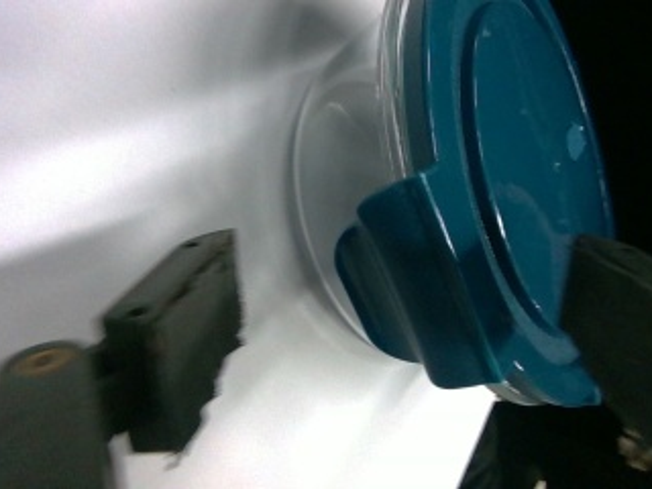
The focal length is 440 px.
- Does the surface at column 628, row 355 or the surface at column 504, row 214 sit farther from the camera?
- The surface at column 504, row 214.
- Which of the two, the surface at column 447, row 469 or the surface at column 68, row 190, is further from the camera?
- The surface at column 447, row 469.
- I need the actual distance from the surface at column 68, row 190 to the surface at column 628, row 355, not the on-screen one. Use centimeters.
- 12.2 cm.
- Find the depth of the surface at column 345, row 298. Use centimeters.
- 15.9 cm.
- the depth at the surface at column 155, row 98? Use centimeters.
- 12.5 cm.
